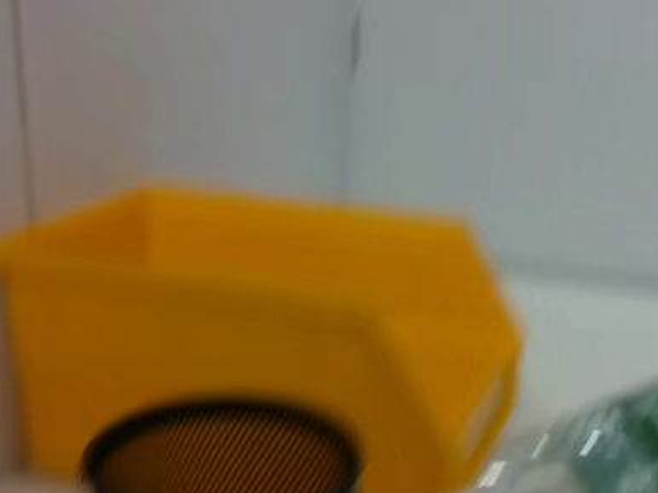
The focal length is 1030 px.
The camera's distance to the spot at (419, 385) comes out to 0.399 metres.
From the look of it, the spot at (153, 144) is 0.578 metres from the camera.
Comparing the spot at (345, 177) with the spot at (90, 415), the object at greater depth is the spot at (345, 177).
The spot at (489, 232) appears at a camera distance of 0.831 metres.
The spot at (568, 170) is farther from the camera than the spot at (2, 241) by 0.331 metres.
